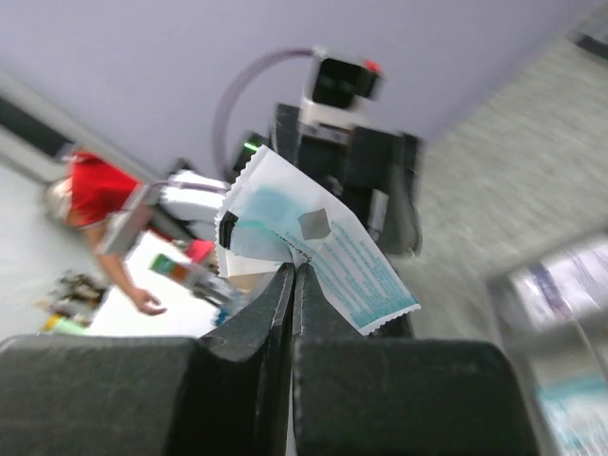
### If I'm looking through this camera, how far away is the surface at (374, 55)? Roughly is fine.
about 65 centimeters

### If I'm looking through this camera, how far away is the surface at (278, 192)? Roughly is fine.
about 13 centimeters

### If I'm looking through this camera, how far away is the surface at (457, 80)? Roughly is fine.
about 67 centimeters

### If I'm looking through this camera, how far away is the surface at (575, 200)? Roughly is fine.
about 42 centimeters

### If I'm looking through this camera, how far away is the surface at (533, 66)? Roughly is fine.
about 63 centimeters

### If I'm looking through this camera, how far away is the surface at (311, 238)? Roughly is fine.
about 14 centimeters

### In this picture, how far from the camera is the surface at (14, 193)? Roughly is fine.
about 232 centimeters

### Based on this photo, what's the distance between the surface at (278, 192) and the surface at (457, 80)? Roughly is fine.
about 65 centimeters

